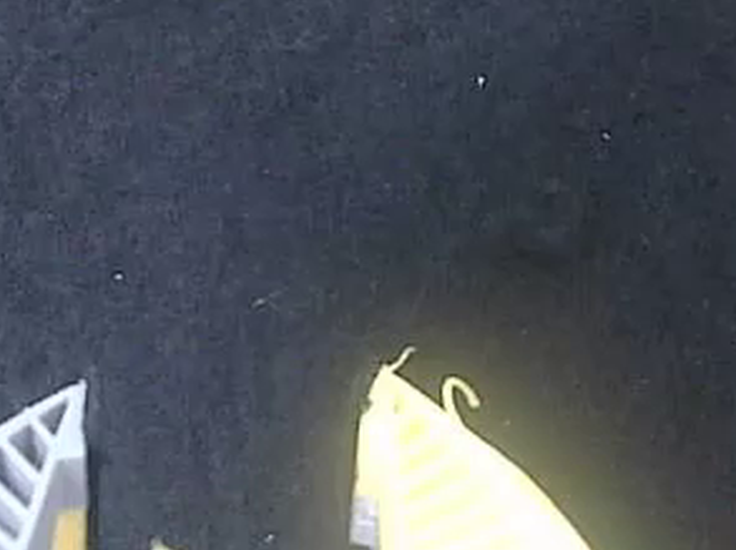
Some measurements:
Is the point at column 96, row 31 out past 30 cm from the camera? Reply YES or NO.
NO
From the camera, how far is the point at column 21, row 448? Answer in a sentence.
The distance between the lens and the point at column 21, row 448 is 11.8 cm.
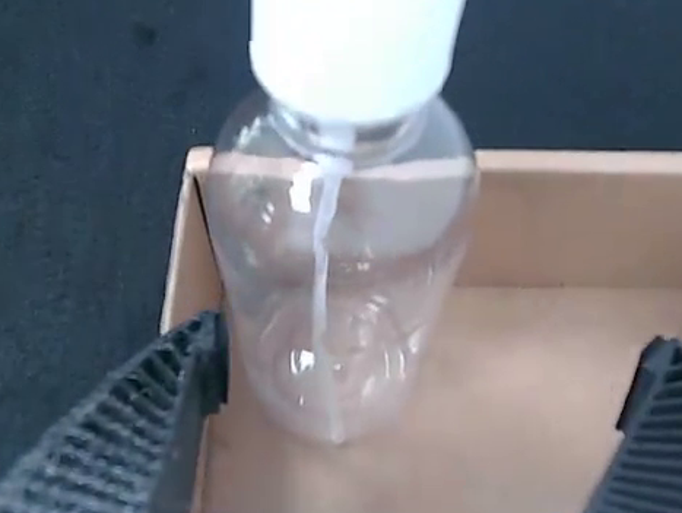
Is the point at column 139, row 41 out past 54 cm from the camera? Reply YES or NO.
NO
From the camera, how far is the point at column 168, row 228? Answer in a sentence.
The distance between the lens and the point at column 168, row 228 is 19.1 cm.
